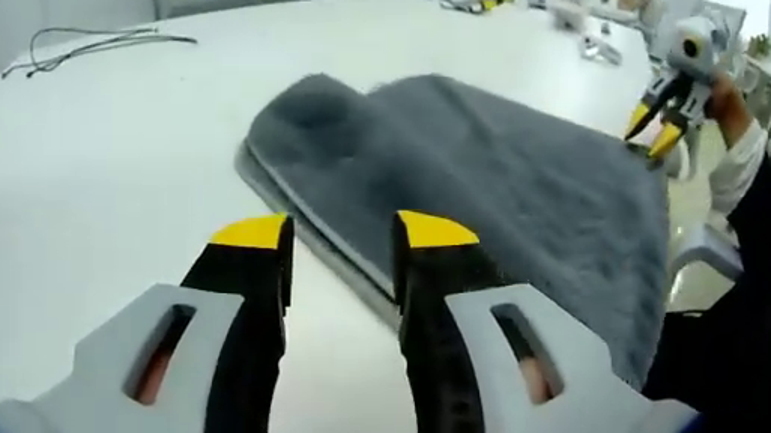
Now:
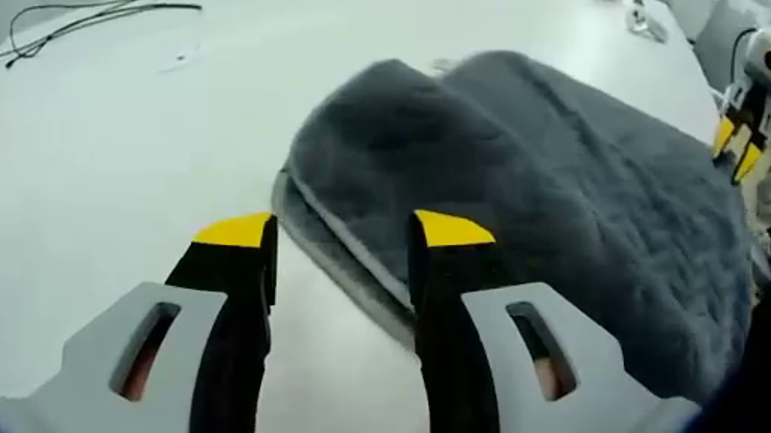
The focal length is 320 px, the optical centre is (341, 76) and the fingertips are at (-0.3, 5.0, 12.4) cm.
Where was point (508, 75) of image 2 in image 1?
[424, 91]
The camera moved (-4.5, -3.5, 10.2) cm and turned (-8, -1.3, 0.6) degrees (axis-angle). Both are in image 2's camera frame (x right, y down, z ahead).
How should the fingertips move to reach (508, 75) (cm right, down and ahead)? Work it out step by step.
In image 1: (424, 91)
Lens distortion: too large to triangulate
Depth by eye: about 27.8 cm
Right of the camera: about 16.2 cm
Down from the camera: about -0.1 cm
Offset = (right, down, depth) - fingertips = (16.2, -0.1, 27.8) - (-0.3, 5.0, 12.4) = (16.5, -5.1, 15.4) cm
Between the fingers? no
